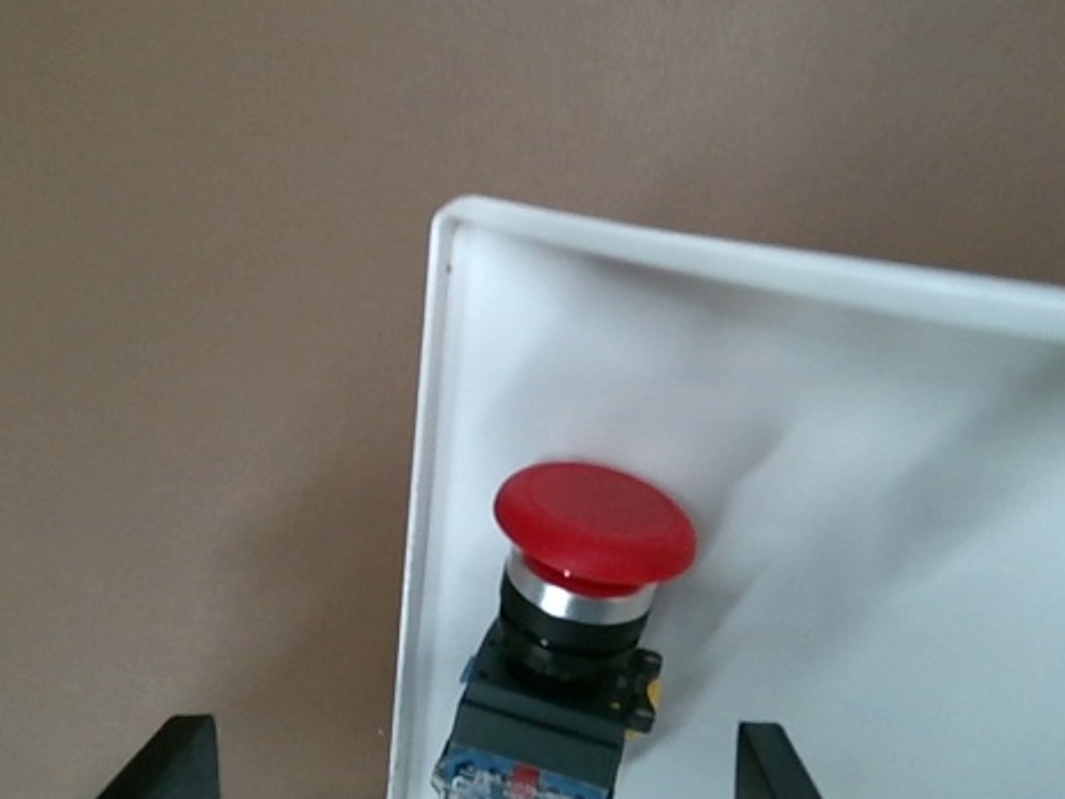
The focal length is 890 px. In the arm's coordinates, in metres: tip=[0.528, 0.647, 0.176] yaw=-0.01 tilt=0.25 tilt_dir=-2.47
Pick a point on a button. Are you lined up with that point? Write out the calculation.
Button: pixel (572, 660)
Where the gripper would land: (496, 715)
Error right in the picture ≈ 0.015 m
Error up in the picture ≈ 0.009 m
Picture right, in the arm's axes = (cos(yaw), sin(yaw)) = (cos(-0.01), sin(-0.01)) = (1.000, -0.010)
Picture up, in the arm's axes = (-sin(yaw), cos(yaw)) = (0.010, 1.000)
Move = error right · picture right + error up · picture up = 0.015 · (1.000, -0.010) + 0.009 · (0.010, 1.000) = (0.015, 0.009) m
Target = tip + move = (0.528, 0.647) + (0.015, 0.009) = (0.543, 0.656) m
Distance to move = √(0.015² + 0.009²) = 0.017 m
Lined up (within 0.02 m)? 0.017 < 0.02, so yes
